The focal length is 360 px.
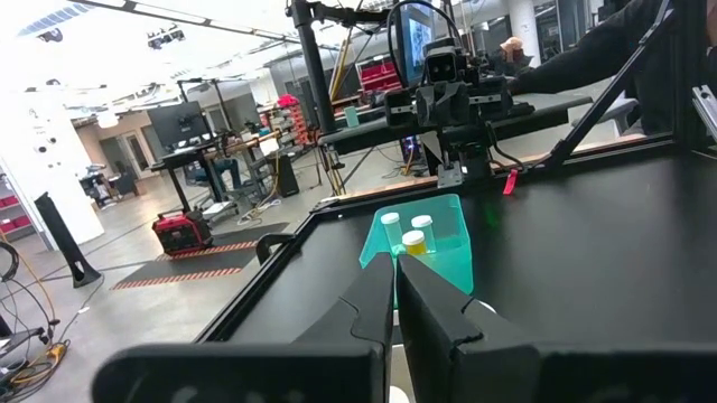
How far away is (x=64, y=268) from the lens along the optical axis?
126.63 inches

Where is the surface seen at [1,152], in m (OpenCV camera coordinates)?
(-3.355, -0.486, 3.349)

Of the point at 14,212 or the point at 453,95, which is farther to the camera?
the point at 14,212

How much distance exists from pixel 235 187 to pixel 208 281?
5.145 ft

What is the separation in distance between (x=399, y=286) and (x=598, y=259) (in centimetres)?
32.2

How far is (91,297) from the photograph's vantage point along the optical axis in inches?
101.71

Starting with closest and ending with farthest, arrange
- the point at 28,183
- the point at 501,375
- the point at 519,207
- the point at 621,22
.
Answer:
1. the point at 501,375
2. the point at 519,207
3. the point at 621,22
4. the point at 28,183

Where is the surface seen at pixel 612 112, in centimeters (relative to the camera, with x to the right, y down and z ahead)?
(45.8, -16.9, 65.5)

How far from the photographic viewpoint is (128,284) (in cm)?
259.1

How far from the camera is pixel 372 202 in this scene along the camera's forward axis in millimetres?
621

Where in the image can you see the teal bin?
(453, 261)

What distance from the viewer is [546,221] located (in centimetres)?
41.8

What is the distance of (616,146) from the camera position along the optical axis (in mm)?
569

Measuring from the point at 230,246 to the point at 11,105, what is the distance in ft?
9.45

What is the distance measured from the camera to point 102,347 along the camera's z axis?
1954 millimetres

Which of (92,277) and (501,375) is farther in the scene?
(92,277)

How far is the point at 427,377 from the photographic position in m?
0.07

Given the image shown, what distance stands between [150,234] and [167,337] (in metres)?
1.98
